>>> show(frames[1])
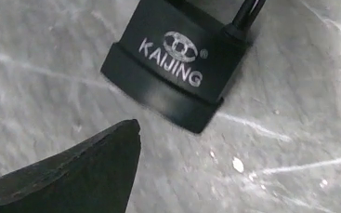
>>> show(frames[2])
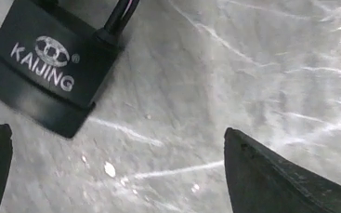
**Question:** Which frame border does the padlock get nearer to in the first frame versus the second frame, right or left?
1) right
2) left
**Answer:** 1

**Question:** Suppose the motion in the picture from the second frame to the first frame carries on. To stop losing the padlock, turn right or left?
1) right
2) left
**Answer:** 1

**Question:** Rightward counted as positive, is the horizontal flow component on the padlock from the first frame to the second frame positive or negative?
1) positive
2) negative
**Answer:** 2

